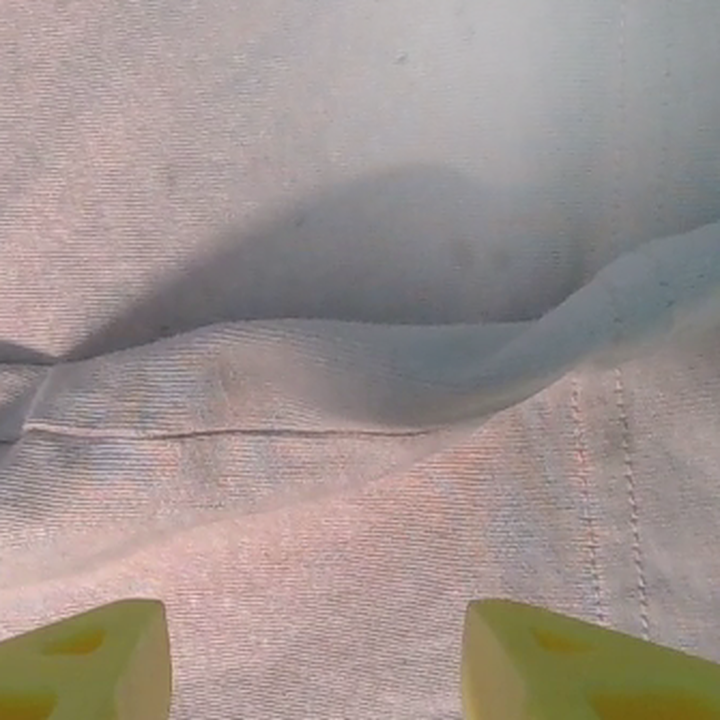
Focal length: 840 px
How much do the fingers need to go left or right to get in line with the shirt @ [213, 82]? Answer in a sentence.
The left/right displacement of the shirt @ [213, 82] relative to the tool tip is 0.017 m left.
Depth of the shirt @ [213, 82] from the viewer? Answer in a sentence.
The picture puts the shirt @ [213, 82] at a depth of 0.150 m.
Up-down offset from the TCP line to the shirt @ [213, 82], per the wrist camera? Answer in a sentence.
Viewed through the wrist-mounted camera, the shirt @ [213, 82] is displaced vertically from the gripper's boresight by 0.045 m up.
